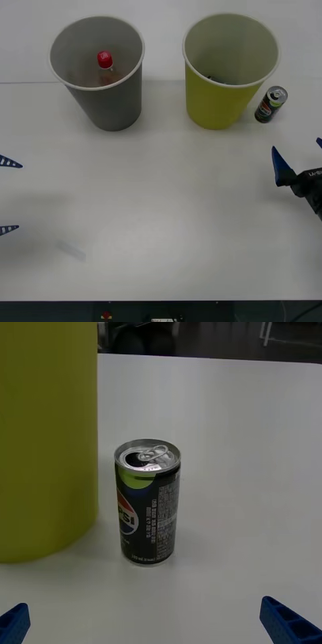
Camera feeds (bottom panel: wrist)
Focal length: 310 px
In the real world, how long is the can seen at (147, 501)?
Estimated 11.1 cm.
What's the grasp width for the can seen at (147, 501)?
5.0 cm, roughly.
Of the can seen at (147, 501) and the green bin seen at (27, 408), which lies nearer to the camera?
That's the green bin.
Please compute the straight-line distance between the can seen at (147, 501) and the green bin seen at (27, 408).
Estimated: 10.6 cm.
